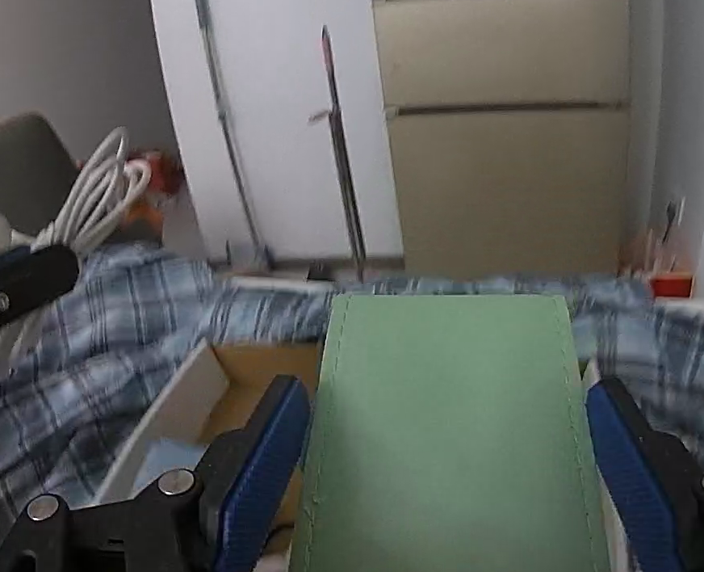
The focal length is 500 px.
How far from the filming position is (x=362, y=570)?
94 millimetres

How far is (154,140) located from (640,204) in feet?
10.175

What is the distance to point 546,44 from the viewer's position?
83.4 cm

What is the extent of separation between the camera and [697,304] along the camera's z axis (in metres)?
0.316

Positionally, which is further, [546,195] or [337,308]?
[546,195]

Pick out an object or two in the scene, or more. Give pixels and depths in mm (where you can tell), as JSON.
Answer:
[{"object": "cable", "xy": [96, 192]}, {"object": "green notebook", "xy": [452, 442], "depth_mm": 113}]

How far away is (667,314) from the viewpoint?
10.62 inches

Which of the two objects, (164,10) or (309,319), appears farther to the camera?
(164,10)

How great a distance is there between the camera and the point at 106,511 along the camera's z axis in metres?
0.077

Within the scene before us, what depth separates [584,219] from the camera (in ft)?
3.323

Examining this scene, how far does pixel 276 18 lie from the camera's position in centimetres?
141.6

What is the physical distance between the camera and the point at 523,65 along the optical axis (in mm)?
872

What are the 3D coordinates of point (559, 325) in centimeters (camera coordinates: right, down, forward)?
(5.8, 1.2, 13.1)

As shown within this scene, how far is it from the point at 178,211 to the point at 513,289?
2656 millimetres

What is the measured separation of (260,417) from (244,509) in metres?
0.025

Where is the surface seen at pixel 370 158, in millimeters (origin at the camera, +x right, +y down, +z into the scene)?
(54, -417, 1600)

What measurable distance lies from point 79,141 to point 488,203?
2656 millimetres

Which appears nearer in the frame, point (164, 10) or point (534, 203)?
point (534, 203)
